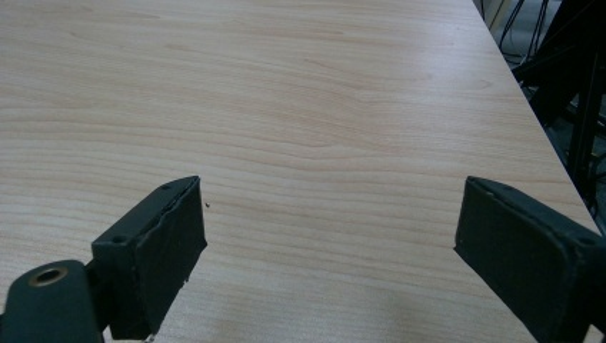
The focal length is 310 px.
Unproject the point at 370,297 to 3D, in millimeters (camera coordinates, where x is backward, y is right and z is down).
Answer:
(-118, 26, 48)

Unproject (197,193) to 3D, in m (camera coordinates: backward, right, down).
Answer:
(-0.093, -0.031, 0.007)

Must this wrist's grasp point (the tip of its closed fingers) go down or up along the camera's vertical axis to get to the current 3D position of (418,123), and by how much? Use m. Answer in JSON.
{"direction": "up", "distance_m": 0.036}

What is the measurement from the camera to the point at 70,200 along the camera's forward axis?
0.145 meters

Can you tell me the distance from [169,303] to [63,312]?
1.09 inches

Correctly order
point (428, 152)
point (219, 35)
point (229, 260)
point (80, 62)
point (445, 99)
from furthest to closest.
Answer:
point (219, 35) > point (80, 62) > point (445, 99) > point (428, 152) > point (229, 260)

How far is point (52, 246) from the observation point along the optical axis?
0.129 metres

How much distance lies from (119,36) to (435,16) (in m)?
0.297

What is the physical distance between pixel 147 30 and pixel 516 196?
0.304 m

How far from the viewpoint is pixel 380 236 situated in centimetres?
13.6

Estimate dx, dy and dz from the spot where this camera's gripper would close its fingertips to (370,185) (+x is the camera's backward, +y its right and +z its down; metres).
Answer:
(-0.044, 0.026, 0.000)

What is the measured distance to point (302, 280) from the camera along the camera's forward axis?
0.400ft

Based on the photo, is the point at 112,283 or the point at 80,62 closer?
the point at 112,283

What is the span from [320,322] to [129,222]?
0.075 m

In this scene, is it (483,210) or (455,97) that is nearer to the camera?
(483,210)

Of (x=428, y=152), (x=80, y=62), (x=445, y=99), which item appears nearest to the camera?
(x=428, y=152)

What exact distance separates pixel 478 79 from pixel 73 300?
26.1 centimetres

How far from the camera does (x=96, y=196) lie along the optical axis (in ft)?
0.482

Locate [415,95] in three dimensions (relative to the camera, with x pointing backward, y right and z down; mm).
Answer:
(-212, 77, -52)

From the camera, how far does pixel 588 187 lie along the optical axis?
37.04 inches

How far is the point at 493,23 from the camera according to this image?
117.8cm

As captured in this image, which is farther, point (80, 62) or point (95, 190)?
point (80, 62)

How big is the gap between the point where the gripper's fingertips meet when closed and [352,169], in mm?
54

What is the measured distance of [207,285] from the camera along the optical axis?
0.392 ft

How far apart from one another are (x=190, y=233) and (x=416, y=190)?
0.111m

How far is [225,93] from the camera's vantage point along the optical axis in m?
0.208

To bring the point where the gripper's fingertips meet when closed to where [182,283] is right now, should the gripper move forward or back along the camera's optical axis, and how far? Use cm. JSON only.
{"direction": "back", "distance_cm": 3.0}
